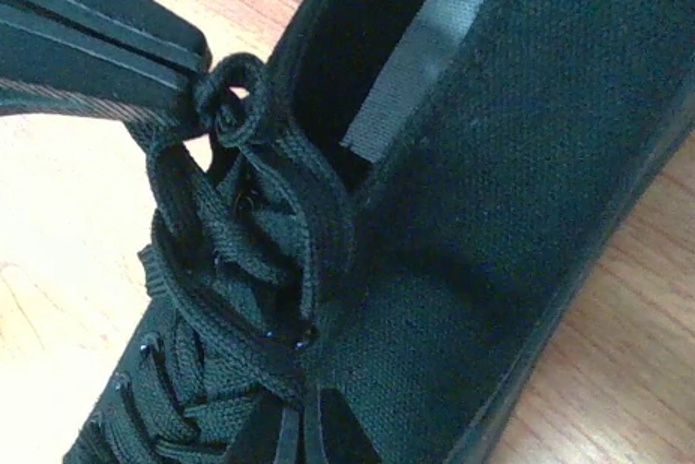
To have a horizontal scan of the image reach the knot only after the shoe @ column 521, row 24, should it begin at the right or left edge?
right
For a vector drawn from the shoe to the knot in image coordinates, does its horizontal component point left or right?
left
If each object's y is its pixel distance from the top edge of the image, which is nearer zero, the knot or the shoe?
the shoe
